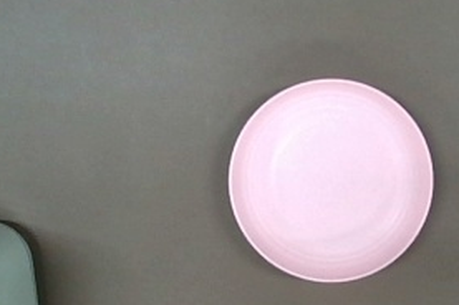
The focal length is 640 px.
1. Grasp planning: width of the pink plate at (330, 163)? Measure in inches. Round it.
Approximately 8in
